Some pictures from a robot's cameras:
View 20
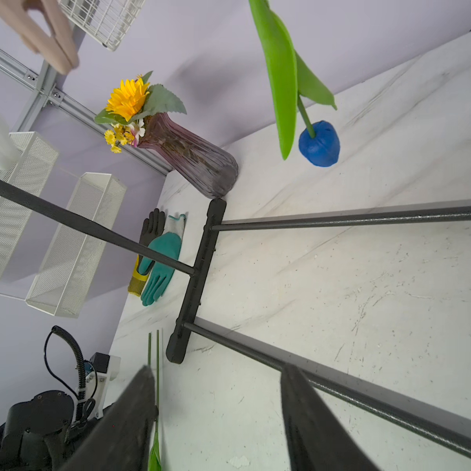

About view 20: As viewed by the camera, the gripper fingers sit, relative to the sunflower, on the right.
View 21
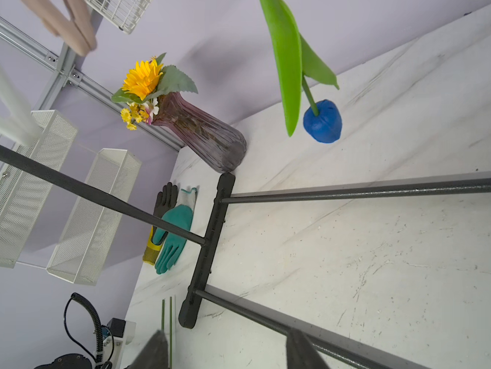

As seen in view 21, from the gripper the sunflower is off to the left.
